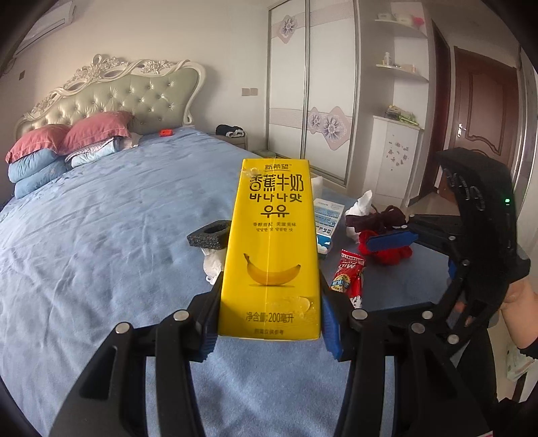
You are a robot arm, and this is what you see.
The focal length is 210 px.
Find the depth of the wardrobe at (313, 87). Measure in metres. 1.530 metres.
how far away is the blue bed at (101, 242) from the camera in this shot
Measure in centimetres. 28.6 centimetres.
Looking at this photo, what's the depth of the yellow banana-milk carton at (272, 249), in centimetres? 10.4 centimetres.
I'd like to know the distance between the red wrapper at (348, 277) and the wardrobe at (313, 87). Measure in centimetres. 187.2 centimetres.
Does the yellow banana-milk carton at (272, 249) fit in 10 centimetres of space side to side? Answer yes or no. Yes.
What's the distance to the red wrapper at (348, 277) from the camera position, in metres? 0.200 metres.
